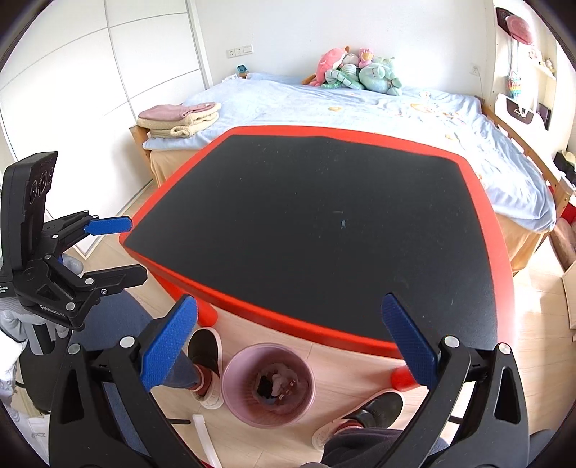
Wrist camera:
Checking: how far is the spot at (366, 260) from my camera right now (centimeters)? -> 27.5 centimeters.
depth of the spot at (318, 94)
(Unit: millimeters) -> 1090 millimeters.
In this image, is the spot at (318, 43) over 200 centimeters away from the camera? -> No.
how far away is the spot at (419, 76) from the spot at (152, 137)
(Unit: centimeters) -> 171.3 centimeters.
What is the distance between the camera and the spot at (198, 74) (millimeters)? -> 1512 millimeters.
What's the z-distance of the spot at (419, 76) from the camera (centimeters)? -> 104.5 centimeters.
